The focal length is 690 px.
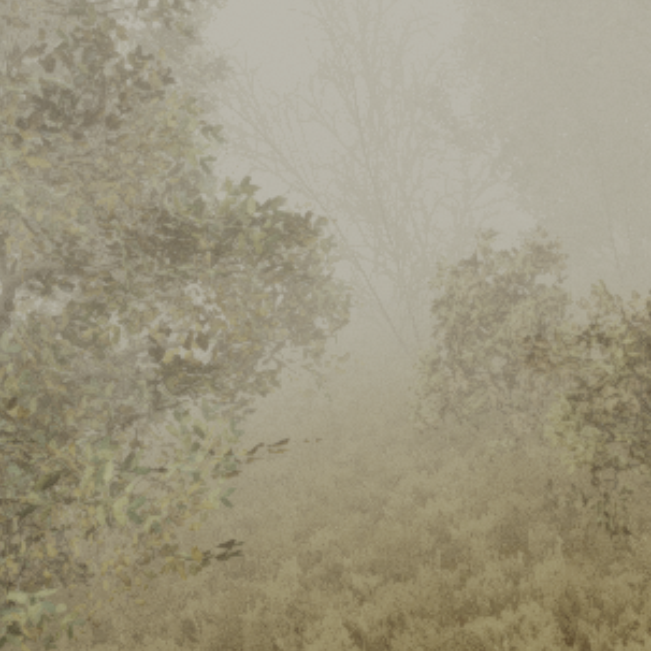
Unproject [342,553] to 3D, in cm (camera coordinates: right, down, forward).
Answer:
(26, 297, 864)

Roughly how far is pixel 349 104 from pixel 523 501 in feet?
46.1

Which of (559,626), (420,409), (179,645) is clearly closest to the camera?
(559,626)

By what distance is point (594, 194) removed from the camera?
24.9m

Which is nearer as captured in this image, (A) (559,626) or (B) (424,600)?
(A) (559,626)

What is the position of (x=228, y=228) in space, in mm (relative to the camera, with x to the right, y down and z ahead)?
(-975, -984, 7632)

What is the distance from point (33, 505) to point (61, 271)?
3381mm

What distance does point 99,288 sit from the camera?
22.6 ft

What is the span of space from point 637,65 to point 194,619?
1833 centimetres

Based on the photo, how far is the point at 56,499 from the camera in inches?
249

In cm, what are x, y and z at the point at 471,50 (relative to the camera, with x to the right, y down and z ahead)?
(534, -959, 2489)

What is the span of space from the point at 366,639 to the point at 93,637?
3.47 meters

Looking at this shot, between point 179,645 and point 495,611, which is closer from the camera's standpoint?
point 495,611

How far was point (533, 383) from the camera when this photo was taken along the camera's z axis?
1059 centimetres

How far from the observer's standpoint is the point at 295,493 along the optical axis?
11197 mm

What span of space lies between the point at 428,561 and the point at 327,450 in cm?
480

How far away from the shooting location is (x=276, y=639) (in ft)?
22.5

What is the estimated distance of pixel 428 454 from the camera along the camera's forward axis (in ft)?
36.2

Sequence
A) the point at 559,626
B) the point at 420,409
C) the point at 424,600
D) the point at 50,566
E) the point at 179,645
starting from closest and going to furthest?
1. the point at 559,626
2. the point at 424,600
3. the point at 179,645
4. the point at 50,566
5. the point at 420,409

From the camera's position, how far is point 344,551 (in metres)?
8.10

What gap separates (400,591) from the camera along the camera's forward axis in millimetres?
6300

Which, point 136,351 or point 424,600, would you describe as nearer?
point 424,600

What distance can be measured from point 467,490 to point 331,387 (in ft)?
30.3
